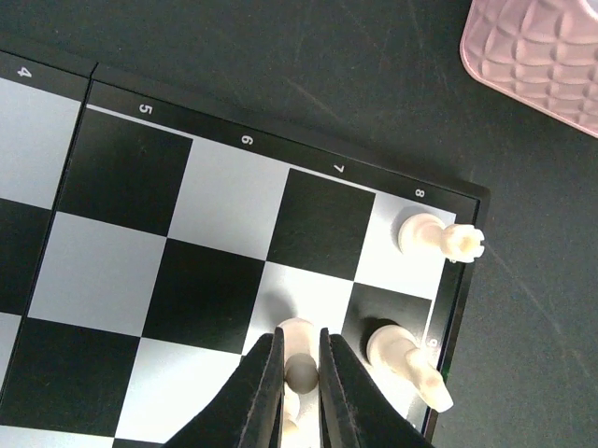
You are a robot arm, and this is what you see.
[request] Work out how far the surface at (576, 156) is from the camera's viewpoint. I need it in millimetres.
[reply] approximately 166 millimetres
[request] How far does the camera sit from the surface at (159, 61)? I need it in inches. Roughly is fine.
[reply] approximately 5 inches
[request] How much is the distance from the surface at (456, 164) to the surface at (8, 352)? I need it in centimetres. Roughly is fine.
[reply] approximately 17 centimetres
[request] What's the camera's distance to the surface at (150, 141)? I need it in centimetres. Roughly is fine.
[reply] approximately 11 centimetres
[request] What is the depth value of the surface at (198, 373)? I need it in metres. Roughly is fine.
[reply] approximately 0.12 metres
